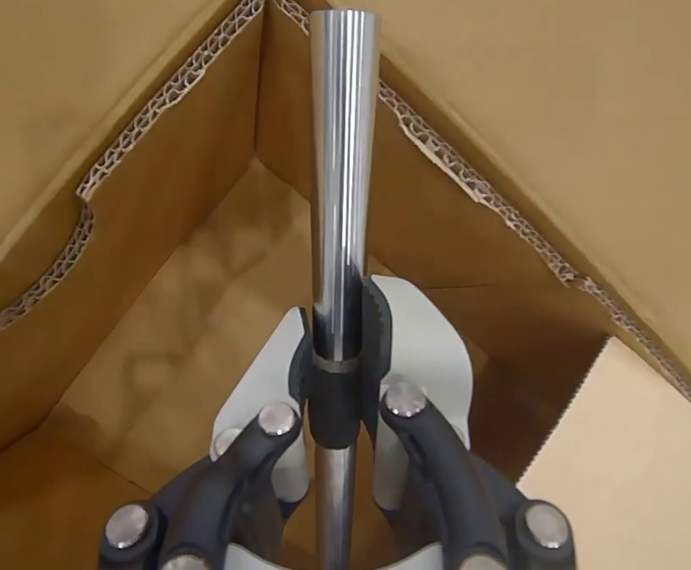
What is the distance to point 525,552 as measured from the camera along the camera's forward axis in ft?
0.20

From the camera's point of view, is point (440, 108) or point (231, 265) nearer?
point (440, 108)

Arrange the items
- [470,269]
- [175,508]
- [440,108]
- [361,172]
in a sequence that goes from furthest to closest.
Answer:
[470,269]
[440,108]
[361,172]
[175,508]

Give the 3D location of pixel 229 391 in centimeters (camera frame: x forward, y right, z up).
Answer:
(27.5, -7.9, -7.5)

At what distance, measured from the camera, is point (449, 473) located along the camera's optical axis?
7.1cm

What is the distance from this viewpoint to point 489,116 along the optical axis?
13.4 centimetres

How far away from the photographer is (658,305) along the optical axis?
0.494 ft

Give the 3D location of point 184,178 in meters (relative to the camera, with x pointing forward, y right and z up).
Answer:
(0.182, -0.072, 0.045)

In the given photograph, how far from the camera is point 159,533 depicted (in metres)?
0.07

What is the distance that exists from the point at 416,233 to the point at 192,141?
0.380ft

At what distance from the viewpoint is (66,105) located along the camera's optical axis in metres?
0.10

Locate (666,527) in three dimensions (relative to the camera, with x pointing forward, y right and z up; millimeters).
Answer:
(165, 139, -106)

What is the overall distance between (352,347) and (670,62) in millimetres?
139

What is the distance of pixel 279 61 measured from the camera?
0.16m

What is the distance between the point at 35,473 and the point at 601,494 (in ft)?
0.89

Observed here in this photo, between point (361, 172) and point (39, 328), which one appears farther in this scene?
point (39, 328)

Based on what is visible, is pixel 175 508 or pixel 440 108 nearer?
pixel 175 508

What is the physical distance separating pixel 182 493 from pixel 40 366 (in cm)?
15.4

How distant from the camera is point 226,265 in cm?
27.5

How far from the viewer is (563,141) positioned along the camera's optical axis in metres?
0.14

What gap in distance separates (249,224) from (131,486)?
18.2 cm

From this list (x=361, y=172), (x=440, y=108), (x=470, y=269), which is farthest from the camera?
(x=470, y=269)

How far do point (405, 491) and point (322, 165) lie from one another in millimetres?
73
